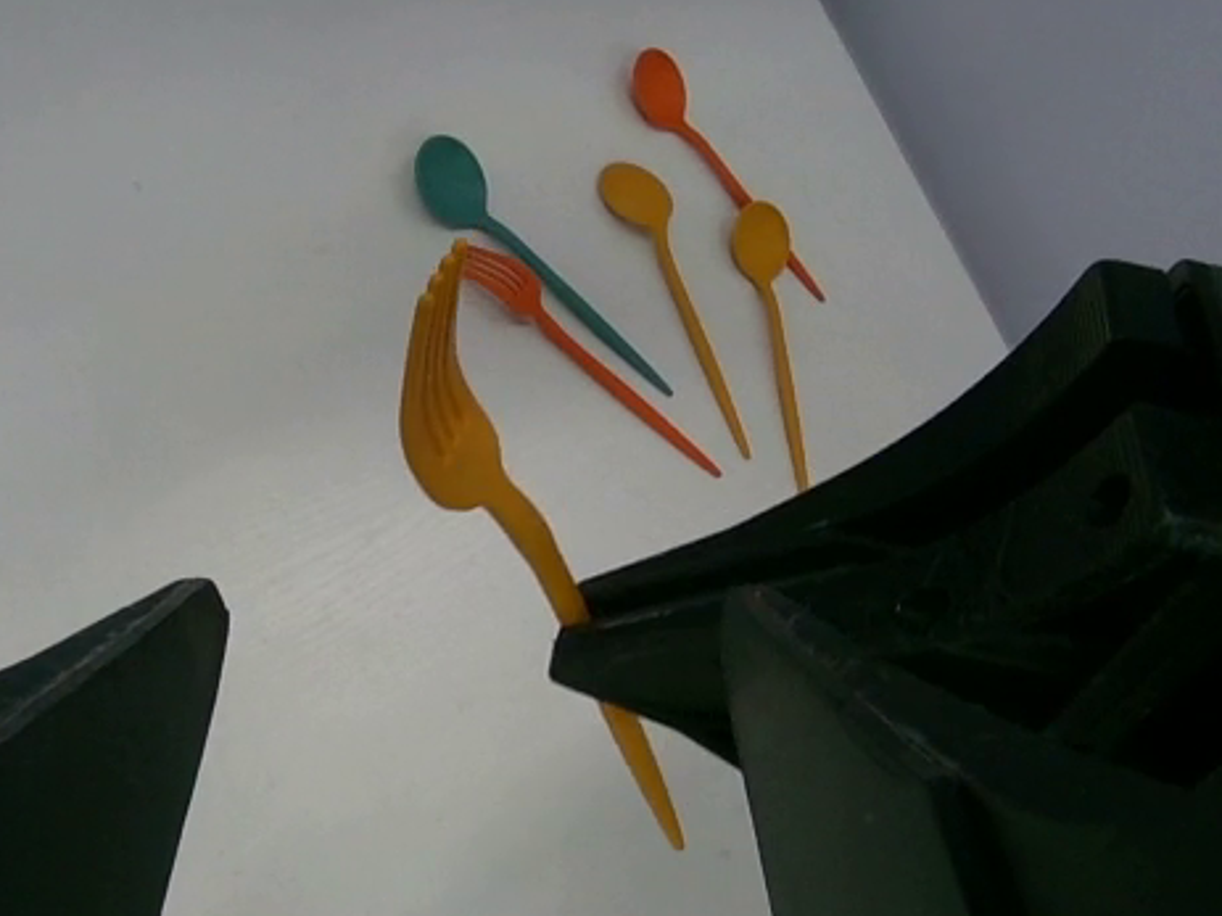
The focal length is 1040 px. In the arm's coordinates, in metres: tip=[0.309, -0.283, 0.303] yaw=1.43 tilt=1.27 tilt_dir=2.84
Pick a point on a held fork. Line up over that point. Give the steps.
Held fork: pixel (457, 431)
Where the gripper would land: (156, 757)
Gap right in the picture ≈ 0.004 m
Gap up in the picture ≈ 0.032 m
Picture right, in the arm's axes = (cos(yaw), sin(yaw)) = (cos(1.43), sin(1.43)) = (0.140, 0.990)
Picture up, in the arm's axes = (-sin(yaw), cos(yaw)) = (-0.990, 0.140)
Move = gap right * picture right + gap up * picture up = 0.004 * (0.140, 0.990) + 0.032 * (-0.990, 0.140) = (-0.031, 0.008) m
Goal = tip + move = (0.309, -0.283) + (-0.031, 0.008) = (0.278, -0.275) m
Length of the move = sqrt((-0.031)^2 + 0.008^2) = 0.032 m
Lined up already (within 0.02 m)? 0.032 >= 0.02, so no
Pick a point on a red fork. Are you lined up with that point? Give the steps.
Red fork: pixel (515, 291)
Where the gripper would land: (156, 757)
Gap right in the picture ≈ 0.139 m
Gap up in the picture ≈ 0.223 m
Picture right, in the arm's axes = (cos(yaw), sin(yaw)) = (cos(1.43), sin(1.43)) = (0.140, 0.990)
Picture up, in the arm's axes = (-sin(yaw), cos(yaw)) = (-0.990, 0.140)
Move = gap right * picture right + gap up * picture up = 0.139 * (0.140, 0.990) + 0.223 * (-0.990, 0.140) = (-0.201, 0.169) m
Goal = tip + move = (0.309, -0.283) + (-0.201, 0.169) = (0.108, -0.114) m
Length of the move = sqrt((-0.201)^2 + 0.169^2) = 0.263 m
Lined up (within 0.02 m)? 0.263 >= 0.02, so no
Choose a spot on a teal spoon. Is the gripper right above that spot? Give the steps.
Teal spoon: pixel (455, 175)
Where the gripper would land: (156, 757)
Gap right in the picture ≈ 0.103 m
Gap up in the picture ≈ 0.276 m
Picture right, in the arm's axes = (cos(yaw), sin(yaw)) = (cos(1.43), sin(1.43)) = (0.140, 0.990)
Picture up, in the arm's axes = (-sin(yaw), cos(yaw)) = (-0.990, 0.140)
Move = gap right * picture right + gap up * picture up = 0.103 * (0.140, 0.990) + 0.276 * (-0.990, 0.140) = (-0.259, 0.141) m
Goal = tip + move = (0.309, -0.283) + (-0.259, 0.141) = (0.050, -0.142) m
Length of the move = sqrt((-0.259)^2 + 0.141^2) = 0.295 m
Lined up (within 0.02 m)? 0.295 >= 0.02, so no
